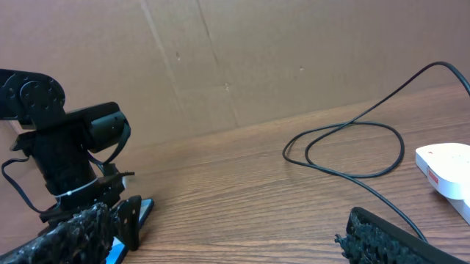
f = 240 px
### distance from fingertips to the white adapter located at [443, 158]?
~318 millimetres

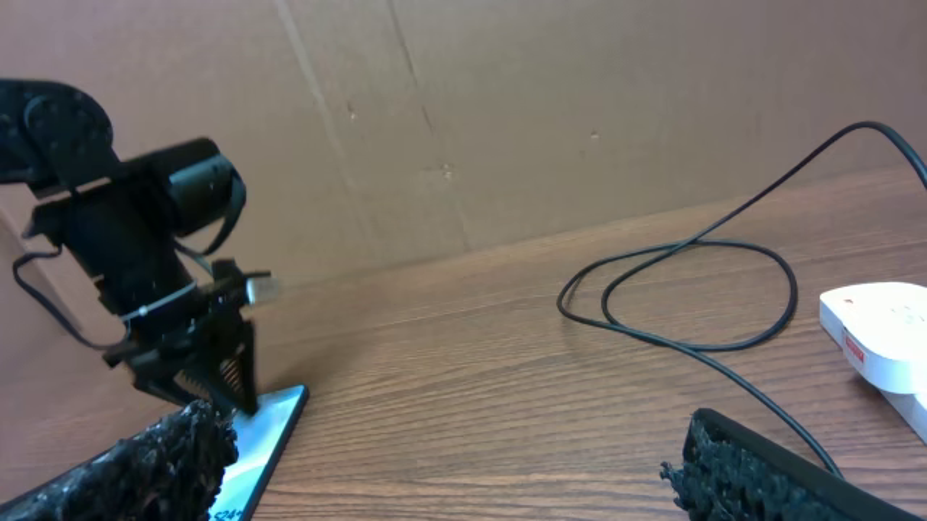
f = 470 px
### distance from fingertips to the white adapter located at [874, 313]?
~317 millimetres

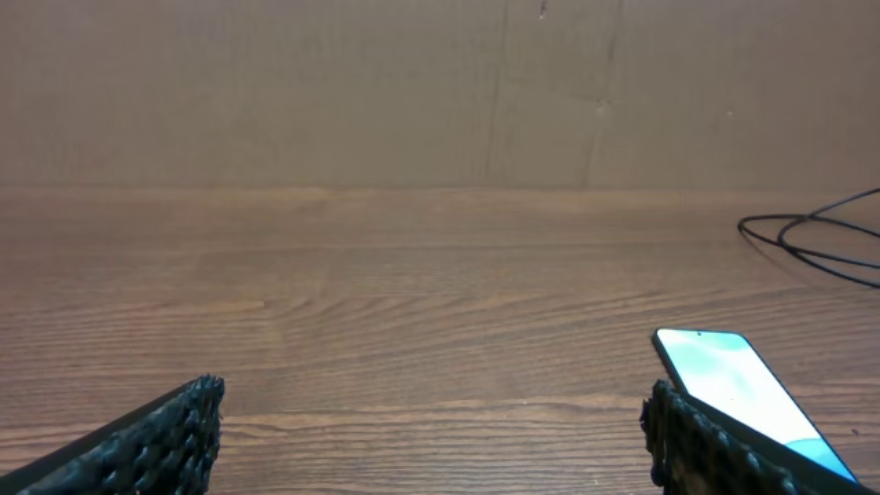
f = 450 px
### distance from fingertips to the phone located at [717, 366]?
~322 millimetres

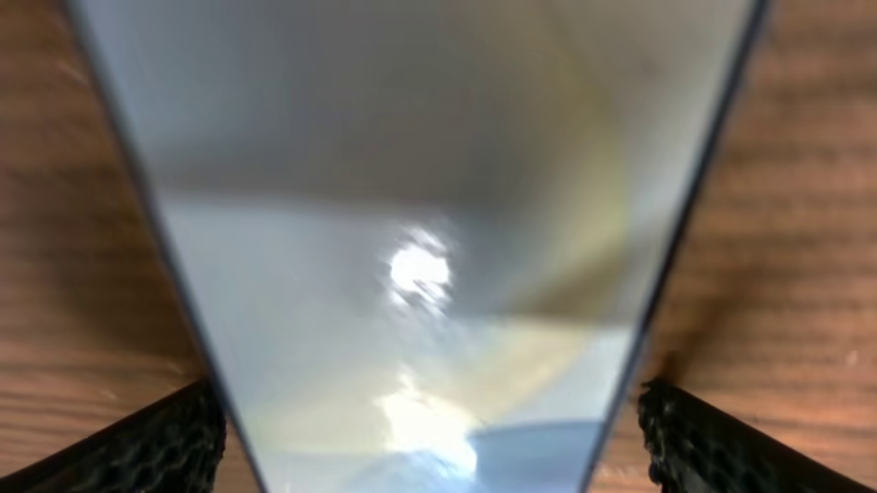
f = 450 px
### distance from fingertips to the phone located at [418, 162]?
~56 millimetres

